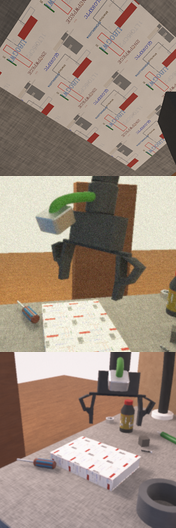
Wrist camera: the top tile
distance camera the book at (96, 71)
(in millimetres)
about 224 mm

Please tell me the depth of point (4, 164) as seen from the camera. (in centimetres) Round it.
about 31 cm

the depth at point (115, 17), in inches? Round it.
about 8 in

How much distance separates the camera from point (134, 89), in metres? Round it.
about 0.24 m

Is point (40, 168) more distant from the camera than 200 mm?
yep

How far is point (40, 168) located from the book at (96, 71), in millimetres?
about 175 mm

